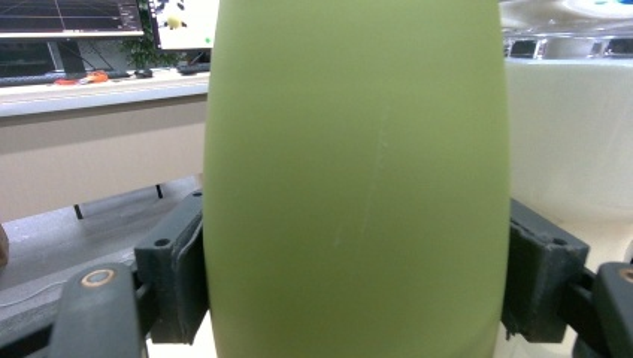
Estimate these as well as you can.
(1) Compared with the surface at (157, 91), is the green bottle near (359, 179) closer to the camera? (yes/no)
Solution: Yes
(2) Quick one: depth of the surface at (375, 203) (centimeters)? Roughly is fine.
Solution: The depth is 5 centimeters.
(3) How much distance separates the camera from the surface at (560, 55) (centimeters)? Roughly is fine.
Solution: Roughly 10 centimeters.
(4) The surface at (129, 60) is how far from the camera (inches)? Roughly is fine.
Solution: About 131 inches from the camera.
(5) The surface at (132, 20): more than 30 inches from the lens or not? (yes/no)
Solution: Yes
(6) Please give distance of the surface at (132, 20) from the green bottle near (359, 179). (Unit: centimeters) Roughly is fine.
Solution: I get 180 centimeters.
